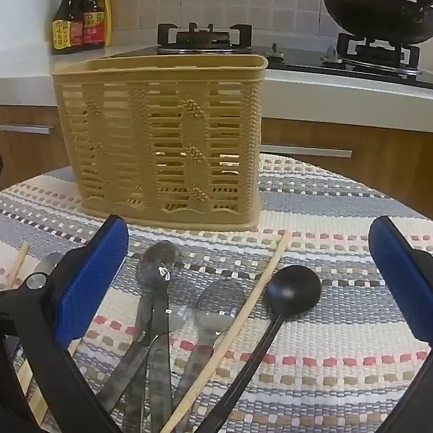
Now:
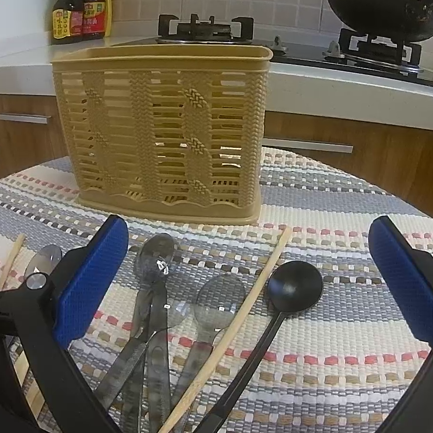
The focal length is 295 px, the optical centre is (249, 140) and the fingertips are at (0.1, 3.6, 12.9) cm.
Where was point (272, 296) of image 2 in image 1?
[272, 300]
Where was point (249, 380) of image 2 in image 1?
[248, 381]
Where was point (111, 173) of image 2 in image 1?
[112, 182]
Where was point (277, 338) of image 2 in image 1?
[276, 341]
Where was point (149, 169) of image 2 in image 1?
[150, 178]
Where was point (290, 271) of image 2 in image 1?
[289, 275]
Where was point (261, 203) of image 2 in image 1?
[261, 208]
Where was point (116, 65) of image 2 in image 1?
[115, 77]
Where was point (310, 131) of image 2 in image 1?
[308, 136]
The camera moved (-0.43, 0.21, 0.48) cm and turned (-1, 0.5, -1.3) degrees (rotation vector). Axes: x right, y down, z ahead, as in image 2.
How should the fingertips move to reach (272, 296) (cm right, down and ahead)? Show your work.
In image 1: (272, 300)
Lens distortion: too large to triangulate
Depth by eye ≈ 17.2 cm
Right of the camera ≈ 1.5 cm
Down from the camera ≈ 10.2 cm
Offset = (right, down, depth) - fingertips = (1.5, 10.2, 17.2) - (0.1, 3.6, 12.9) = (1.4, 6.6, 4.3) cm
Would the fingertips close on that exact spot? no
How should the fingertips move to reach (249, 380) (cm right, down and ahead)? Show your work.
In image 1: (248, 381)
Lens distortion: too large to triangulate
Depth by eye ≈ 12.5 cm
Right of the camera ≈ 0.0 cm
Down from the camera ≈ 13.5 cm
Offset = (right, down, depth) - fingertips = (0.0, 13.5, 12.5) - (0.1, 3.6, 12.9) = (-0.1, 9.9, -0.4) cm
Would the fingertips close on that exact spot? no
